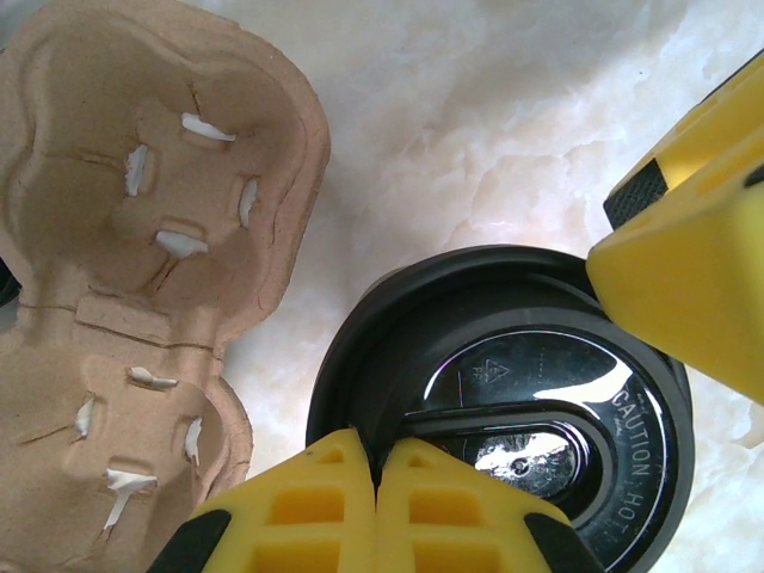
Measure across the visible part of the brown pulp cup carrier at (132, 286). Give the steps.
Real span ≈ 9.0 cm
Endpoints: (23, 286), (285, 286)
Apparent span = 285 − 23 = 262 px
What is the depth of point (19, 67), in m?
0.15
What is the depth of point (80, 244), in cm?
17.6
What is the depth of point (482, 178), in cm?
20.6
